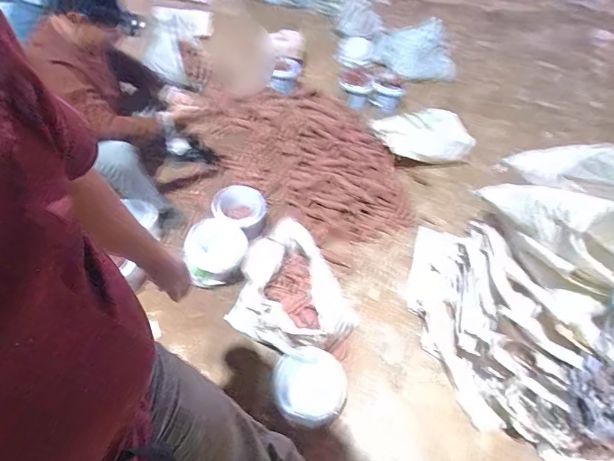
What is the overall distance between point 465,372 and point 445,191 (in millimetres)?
1059

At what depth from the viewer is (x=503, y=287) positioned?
1038 mm

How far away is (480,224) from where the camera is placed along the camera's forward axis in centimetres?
121.0

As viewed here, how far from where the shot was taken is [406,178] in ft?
6.73

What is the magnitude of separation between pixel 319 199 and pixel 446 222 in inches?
25.02

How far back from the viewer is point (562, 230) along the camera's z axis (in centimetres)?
84.6

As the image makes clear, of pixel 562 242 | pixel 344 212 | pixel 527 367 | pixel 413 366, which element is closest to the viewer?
pixel 562 242

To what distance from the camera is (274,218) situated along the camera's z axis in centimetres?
180.1

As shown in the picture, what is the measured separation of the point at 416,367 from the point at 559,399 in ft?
1.51

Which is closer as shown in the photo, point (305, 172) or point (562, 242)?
point (562, 242)

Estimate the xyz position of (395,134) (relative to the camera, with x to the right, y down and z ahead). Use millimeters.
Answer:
(520, -564, 2123)

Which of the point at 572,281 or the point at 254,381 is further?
the point at 254,381

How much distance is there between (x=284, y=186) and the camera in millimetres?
1872

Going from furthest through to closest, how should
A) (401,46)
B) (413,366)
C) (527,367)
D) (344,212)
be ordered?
(401,46) → (344,212) → (413,366) → (527,367)

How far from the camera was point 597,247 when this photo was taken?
0.85m

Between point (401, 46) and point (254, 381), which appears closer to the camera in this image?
point (254, 381)

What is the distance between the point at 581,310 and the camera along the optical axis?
86.2 centimetres

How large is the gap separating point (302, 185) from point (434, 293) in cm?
81.9

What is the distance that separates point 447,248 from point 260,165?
1.09 m

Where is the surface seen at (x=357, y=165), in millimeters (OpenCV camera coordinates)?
(260, -338, 1871)

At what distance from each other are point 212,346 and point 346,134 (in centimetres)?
123.4

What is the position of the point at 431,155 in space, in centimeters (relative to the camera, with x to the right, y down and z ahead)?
(67.8, -41.0, 196.6)

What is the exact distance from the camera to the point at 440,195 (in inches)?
79.28
